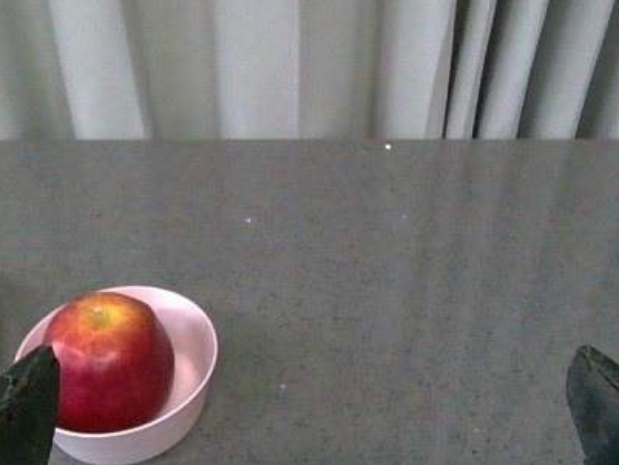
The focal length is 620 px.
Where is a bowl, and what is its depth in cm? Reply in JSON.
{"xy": [189, 326], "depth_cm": 40.0}
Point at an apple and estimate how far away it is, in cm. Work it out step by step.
Location: (110, 342)
Opposite edges: (99, 292), (122, 430)
Span in pixels = √((122 − 99)² + (430 − 292)²) = 140 px
Real span ≈ 7.9 cm
Distance = focal length × real span ÷ span in pixels = 620 × 7.9 ÷ 140 = 35.0 cm
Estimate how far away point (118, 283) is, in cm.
49.5
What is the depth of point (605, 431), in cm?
9.0
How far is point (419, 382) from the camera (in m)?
0.405
